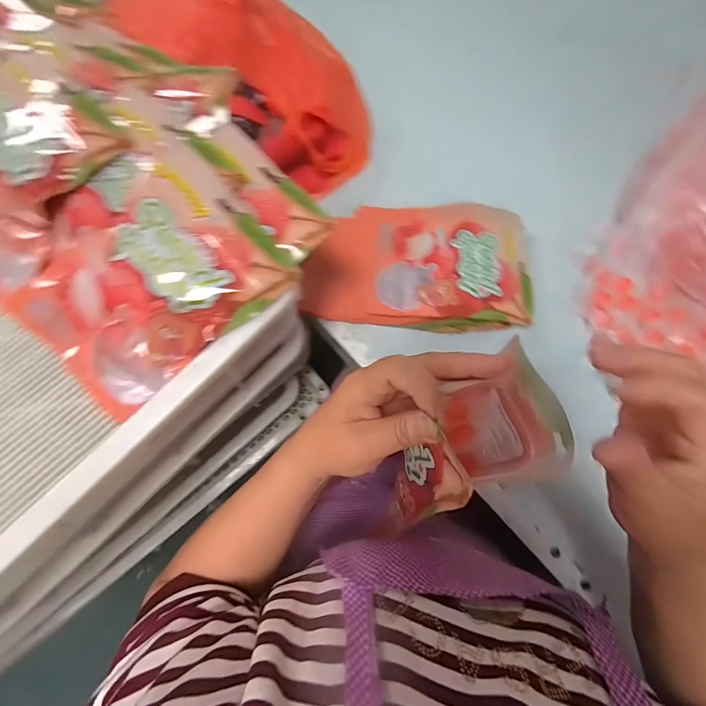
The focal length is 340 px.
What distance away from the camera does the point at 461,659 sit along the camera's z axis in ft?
0.64

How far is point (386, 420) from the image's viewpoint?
0.684 feet

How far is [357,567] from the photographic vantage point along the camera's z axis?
229 millimetres

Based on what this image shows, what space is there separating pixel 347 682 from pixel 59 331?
332 mm

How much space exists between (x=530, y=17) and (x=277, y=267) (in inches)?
30.80

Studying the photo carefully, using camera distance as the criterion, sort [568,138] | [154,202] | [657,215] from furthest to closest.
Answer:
[568,138] > [657,215] > [154,202]

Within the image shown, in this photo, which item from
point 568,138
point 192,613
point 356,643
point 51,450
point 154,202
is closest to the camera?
point 356,643

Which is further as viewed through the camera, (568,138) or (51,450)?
(568,138)

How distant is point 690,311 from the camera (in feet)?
1.45

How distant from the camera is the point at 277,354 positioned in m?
0.42

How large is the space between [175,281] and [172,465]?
224 millimetres

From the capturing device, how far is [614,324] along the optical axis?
44.5cm

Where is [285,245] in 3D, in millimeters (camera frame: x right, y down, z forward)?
(-58, -93, 296)

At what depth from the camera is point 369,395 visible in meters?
0.21

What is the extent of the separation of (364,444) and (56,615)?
61.1cm

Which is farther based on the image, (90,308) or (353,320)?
(353,320)

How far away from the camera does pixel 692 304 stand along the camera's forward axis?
44.1cm

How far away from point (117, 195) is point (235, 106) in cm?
23.7

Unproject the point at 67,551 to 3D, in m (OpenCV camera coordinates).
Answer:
(-0.285, 0.199, 0.341)

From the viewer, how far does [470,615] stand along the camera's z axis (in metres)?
0.22

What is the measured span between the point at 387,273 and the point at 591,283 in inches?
11.17

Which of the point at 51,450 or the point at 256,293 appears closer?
the point at 256,293

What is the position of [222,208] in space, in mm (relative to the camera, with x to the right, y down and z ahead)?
(-108, -120, 284)
